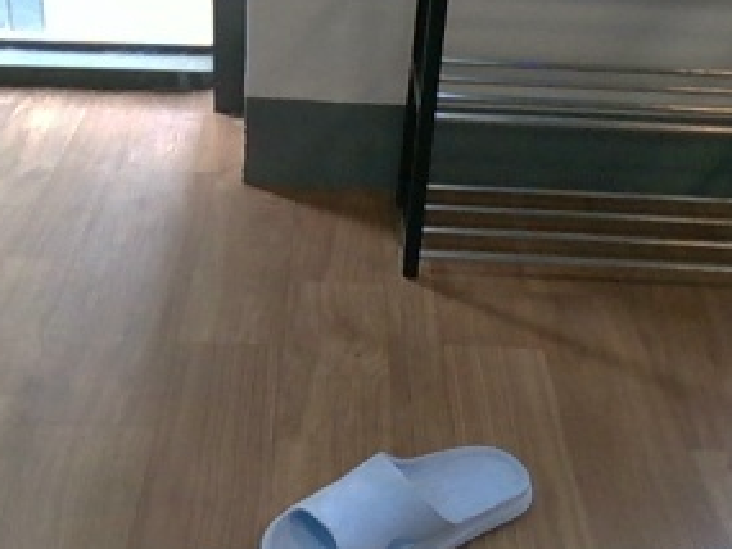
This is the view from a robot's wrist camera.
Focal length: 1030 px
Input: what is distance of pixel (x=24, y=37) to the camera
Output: 173.5 cm
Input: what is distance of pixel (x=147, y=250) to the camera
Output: 119.6 cm
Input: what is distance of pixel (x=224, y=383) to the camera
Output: 97.0 cm
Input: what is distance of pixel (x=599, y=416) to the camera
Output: 96.2 cm
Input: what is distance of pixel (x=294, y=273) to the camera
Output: 116.4 cm
